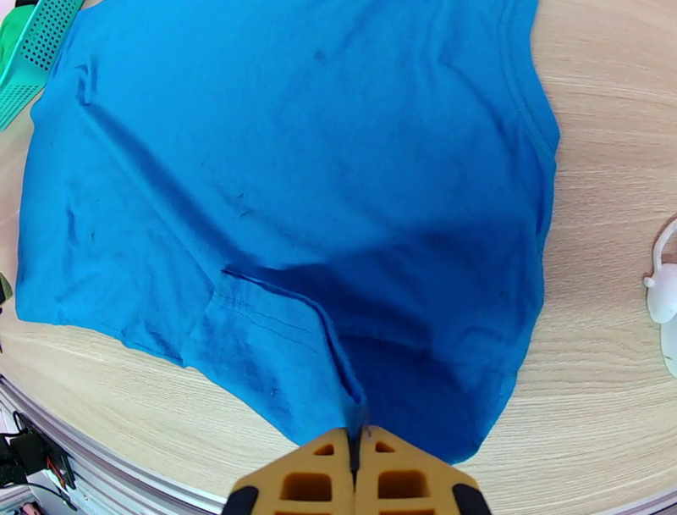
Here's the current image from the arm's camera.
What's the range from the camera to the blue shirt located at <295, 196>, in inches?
Somewhere near 8.0 in.

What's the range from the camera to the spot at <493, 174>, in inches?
Somewhere near 6.9 in.

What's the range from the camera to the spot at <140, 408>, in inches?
Somewhere near 9.6 in.

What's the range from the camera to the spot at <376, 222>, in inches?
Somewhere near 7.6 in.

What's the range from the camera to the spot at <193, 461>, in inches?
Somewhere near 9.1 in.

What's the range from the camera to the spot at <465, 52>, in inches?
Somewhere near 7.0 in.

